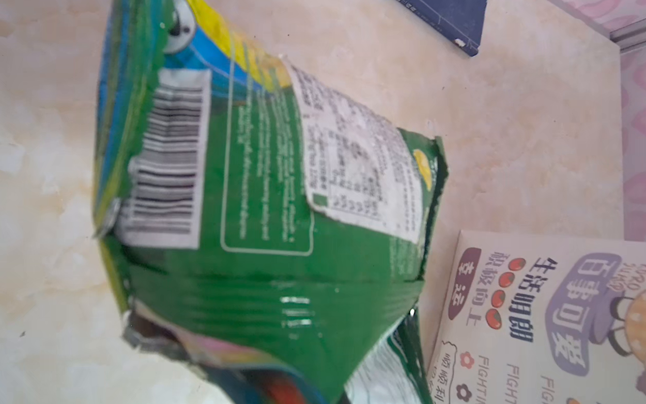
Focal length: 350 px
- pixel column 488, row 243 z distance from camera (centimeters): 35.8
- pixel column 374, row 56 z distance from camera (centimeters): 34.7
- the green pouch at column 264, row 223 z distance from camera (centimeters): 6.9
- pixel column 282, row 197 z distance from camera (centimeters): 7.1
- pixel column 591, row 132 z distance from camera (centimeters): 57.9
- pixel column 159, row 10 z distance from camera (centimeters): 6.7
